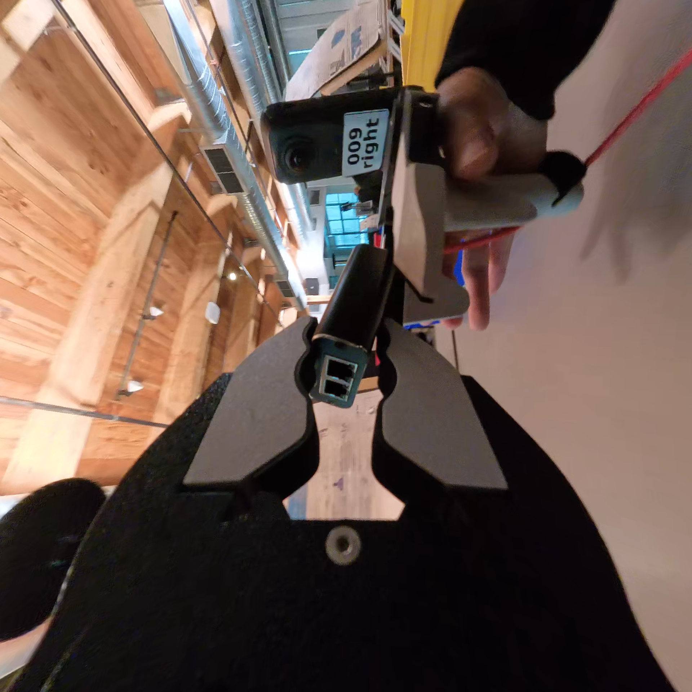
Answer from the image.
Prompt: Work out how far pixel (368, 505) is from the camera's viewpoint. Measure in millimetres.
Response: 497 millimeters

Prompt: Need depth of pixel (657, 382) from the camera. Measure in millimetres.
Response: 164 millimeters

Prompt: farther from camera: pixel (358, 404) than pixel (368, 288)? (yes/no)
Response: yes

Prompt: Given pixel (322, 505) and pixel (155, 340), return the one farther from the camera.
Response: pixel (155, 340)

